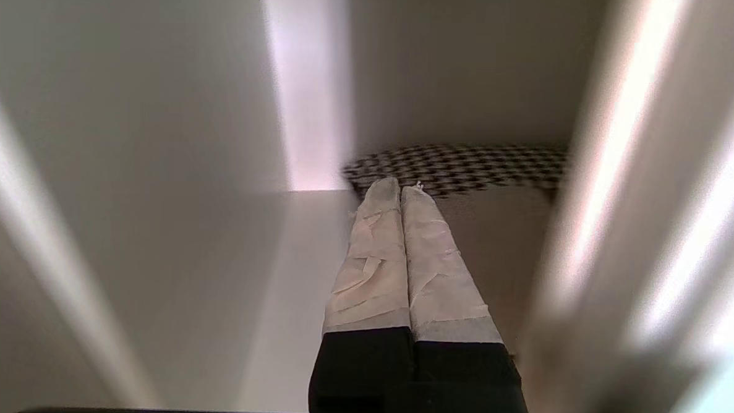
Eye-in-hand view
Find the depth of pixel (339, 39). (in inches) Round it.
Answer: 22
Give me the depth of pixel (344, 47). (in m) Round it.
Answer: 0.56
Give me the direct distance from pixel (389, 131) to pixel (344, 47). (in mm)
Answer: 144
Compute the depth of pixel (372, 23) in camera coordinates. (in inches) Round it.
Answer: 22
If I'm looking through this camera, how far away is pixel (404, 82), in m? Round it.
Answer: 0.60
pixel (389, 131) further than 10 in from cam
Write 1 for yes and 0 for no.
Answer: 1
